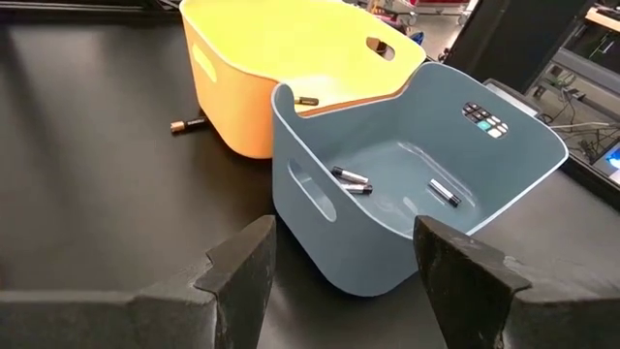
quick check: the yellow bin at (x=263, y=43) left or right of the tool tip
left
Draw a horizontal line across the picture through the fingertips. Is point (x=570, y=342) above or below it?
below
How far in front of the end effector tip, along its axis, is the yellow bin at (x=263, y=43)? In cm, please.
40.0
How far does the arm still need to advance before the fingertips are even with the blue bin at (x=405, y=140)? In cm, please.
33.4
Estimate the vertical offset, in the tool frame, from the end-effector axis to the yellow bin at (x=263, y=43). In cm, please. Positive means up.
7.7
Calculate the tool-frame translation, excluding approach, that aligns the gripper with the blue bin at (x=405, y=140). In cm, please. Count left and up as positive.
(-11.8, -5.2)
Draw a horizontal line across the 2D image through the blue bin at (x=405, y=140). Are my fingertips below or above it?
below
